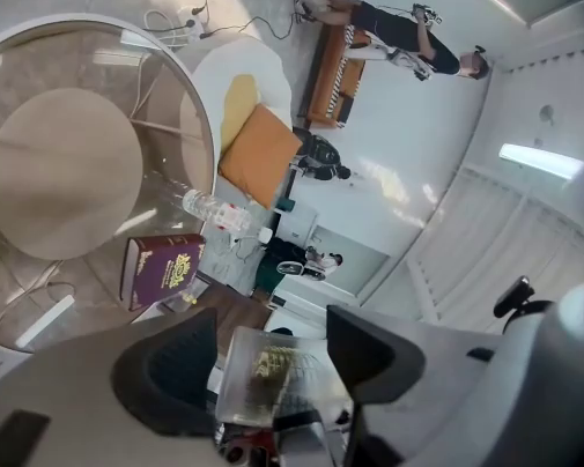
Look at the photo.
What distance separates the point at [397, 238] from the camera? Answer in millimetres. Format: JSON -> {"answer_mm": 3248}
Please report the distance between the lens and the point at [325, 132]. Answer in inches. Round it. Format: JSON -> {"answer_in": 107}
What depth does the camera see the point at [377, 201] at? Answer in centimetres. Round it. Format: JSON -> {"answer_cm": 303}
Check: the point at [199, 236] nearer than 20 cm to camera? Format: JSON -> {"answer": false}
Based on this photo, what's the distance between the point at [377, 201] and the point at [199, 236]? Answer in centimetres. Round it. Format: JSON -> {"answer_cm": 321}
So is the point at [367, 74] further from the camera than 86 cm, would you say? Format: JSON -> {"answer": true}
